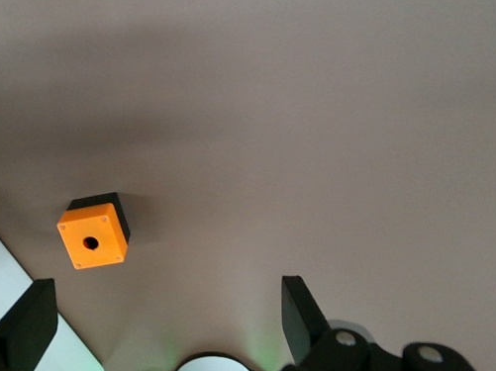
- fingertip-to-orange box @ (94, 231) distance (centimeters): 37.2
